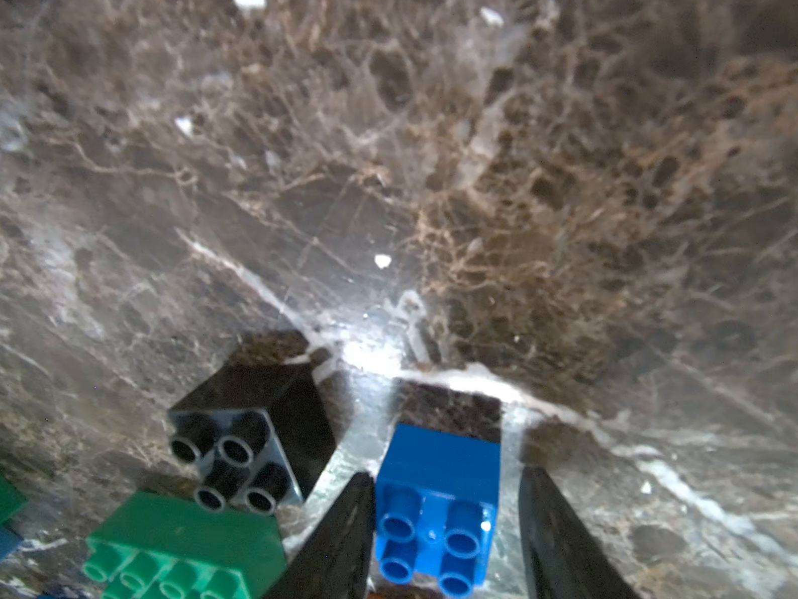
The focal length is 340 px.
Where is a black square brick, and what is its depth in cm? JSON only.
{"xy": [252, 439], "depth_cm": 8.3}
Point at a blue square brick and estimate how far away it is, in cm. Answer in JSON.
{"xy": [438, 497], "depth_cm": 8.4}
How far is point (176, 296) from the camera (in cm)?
10.0
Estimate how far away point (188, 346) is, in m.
0.11
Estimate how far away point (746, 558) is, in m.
0.10
